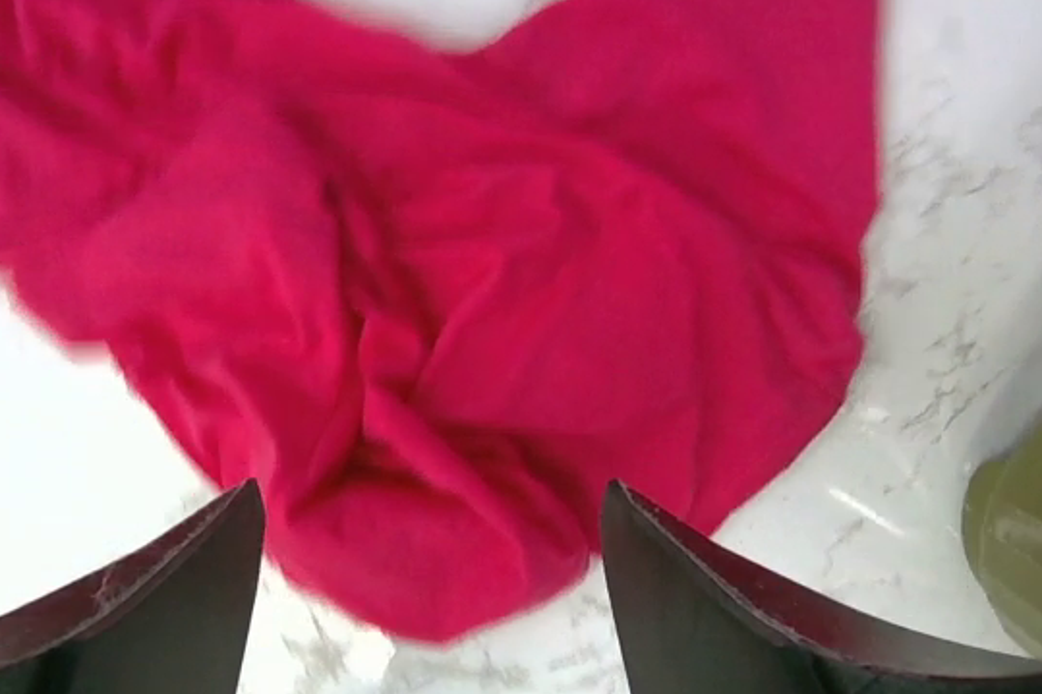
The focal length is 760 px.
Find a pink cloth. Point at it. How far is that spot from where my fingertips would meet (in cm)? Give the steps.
Where the fingertips would meet: pixel (429, 507), depth ≈ 14.9 cm
Pink cloth: pixel (428, 292), depth ≈ 30.4 cm
Ahead = object depth - fingertip depth = 30.4 - 14.9 = 15.5 cm
Right of the fingertips ≈ -0.3 cm
Down from the fingertips ≈ -6.4 cm
Distance = sqrt(ahead^2 + right^2 + down^2) = sqrt(15.5^2 + (-0.3)^2 + (-6.4)^2) = 16.8 cm
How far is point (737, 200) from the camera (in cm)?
29.7
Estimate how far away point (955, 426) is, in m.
0.316
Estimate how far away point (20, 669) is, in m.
0.067
